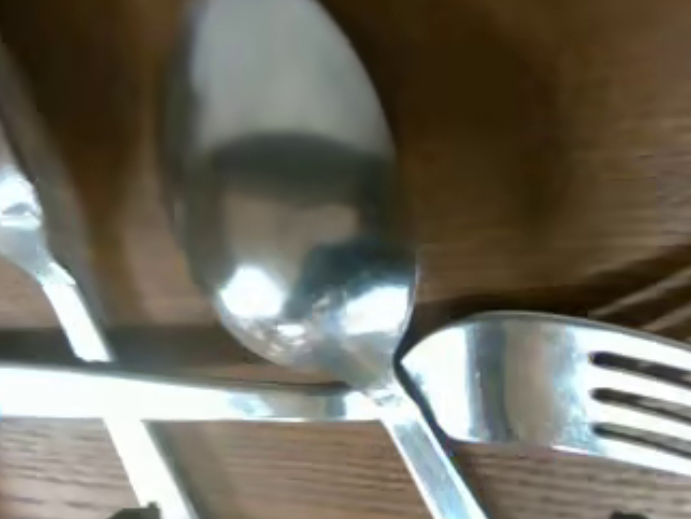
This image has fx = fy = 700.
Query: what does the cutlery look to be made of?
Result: Shiny metal, probably stainless steel
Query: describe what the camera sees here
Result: A close-up of shiny silver cutlery on a brown wood-grain surface, with a large spoon in the middle, a fork at the right whose handle crosses under or over the spoon's neck, and another utensil partly in view at the left.
Query: Taking 20 centimetres as the threshold, is the spot at <285, 164> beyond it from the camera?
Result: No
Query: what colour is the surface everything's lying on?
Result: Brown
